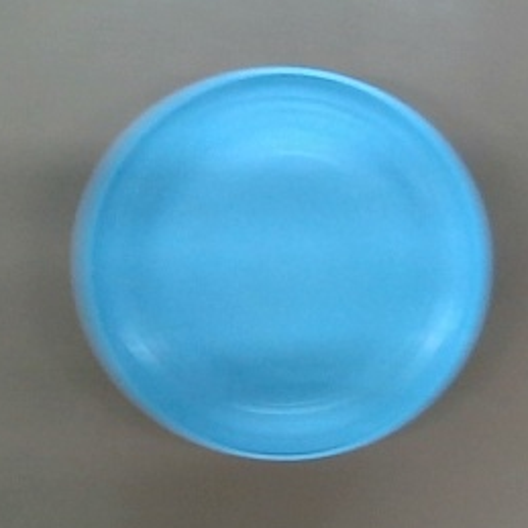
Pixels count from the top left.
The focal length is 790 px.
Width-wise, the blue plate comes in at 7.8 in.
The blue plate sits 15.4 in from the camera.
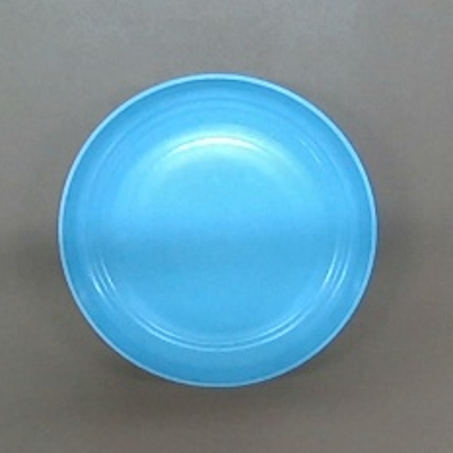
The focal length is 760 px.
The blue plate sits 18.9 in from the camera.
